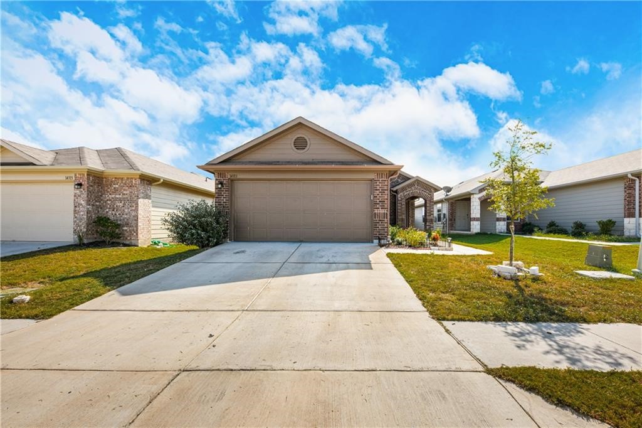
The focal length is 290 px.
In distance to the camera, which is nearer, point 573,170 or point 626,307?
point 626,307

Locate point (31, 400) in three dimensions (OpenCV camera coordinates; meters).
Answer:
(-2.63, 1.69, 2.59)

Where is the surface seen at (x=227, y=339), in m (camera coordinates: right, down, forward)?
(-1.24, 1.65, 3.77)

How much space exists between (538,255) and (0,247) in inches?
818

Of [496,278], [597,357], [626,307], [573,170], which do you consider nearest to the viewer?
[597,357]

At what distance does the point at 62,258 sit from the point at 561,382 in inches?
490

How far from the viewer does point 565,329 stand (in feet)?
13.4

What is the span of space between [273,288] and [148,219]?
10.4m

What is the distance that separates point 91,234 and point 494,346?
49.3 ft

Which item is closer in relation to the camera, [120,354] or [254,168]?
[120,354]

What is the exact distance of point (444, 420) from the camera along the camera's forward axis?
7.61 ft

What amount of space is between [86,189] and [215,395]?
1341 cm

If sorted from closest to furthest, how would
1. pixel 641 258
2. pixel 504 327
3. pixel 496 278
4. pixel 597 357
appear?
pixel 597 357, pixel 504 327, pixel 496 278, pixel 641 258

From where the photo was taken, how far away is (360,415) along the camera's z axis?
7.78ft

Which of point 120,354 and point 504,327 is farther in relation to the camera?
point 504,327

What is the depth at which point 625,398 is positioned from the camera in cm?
253

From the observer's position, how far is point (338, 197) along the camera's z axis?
11.2 meters

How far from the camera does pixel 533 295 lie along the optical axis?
5477mm

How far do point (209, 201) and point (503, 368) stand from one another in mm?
19450

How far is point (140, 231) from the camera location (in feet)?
42.3

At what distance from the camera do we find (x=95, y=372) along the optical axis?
119 inches

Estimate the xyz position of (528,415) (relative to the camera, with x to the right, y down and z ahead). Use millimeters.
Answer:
(1732, 1679, 2385)

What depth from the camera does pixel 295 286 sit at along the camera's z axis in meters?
6.11
